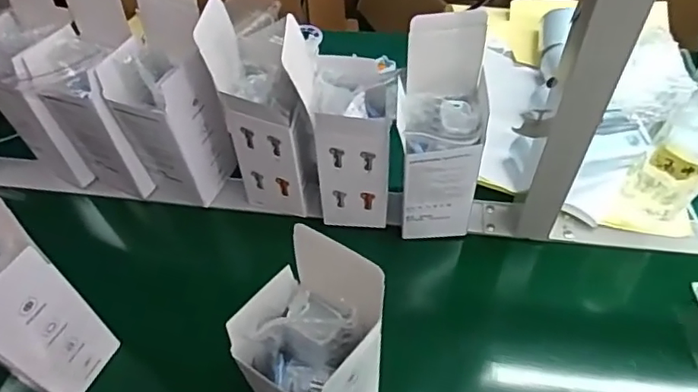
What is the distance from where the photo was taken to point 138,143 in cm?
61.6

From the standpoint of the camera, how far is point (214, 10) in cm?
49.8

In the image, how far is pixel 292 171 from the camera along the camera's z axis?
0.58 m

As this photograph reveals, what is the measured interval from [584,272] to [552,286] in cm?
5.0

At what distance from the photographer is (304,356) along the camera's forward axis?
0.43 metres

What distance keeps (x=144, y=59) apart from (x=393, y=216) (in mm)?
310

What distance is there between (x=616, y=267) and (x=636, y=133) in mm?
186

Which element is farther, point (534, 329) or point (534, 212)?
point (534, 329)

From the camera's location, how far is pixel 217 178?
66.0 centimetres

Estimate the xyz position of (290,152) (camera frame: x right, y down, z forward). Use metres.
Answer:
(-0.058, -0.044, 0.554)

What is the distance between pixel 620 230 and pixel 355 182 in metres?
0.30

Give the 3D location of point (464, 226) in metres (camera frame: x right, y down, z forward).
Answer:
(0.125, 0.032, 0.619)

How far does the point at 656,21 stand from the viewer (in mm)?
719

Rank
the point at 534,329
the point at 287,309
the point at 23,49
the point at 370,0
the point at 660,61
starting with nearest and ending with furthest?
the point at 287,309 < the point at 23,49 < the point at 660,61 < the point at 534,329 < the point at 370,0

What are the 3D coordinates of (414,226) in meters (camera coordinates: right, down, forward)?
(0.070, 0.031, 0.611)

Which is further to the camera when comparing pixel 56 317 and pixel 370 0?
pixel 370 0

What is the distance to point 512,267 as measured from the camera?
681mm

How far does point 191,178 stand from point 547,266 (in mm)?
492

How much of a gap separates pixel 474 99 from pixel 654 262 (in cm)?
34.9

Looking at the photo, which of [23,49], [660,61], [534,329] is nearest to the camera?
[23,49]

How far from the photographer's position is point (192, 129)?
22.82 inches

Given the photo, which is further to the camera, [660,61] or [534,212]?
[660,61]

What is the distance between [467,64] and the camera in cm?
51.4
